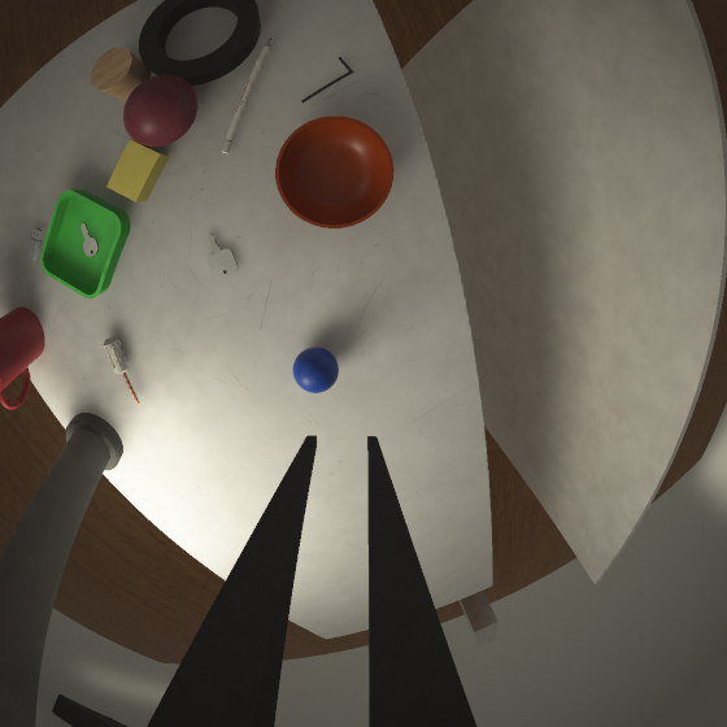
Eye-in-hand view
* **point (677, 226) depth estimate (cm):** 26
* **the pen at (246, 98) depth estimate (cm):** 22
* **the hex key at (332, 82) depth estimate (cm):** 23
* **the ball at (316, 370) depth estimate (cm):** 32
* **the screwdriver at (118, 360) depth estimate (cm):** 30
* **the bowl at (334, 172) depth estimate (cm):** 28
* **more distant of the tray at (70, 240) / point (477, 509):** point (477, 509)
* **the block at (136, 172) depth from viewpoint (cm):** 22
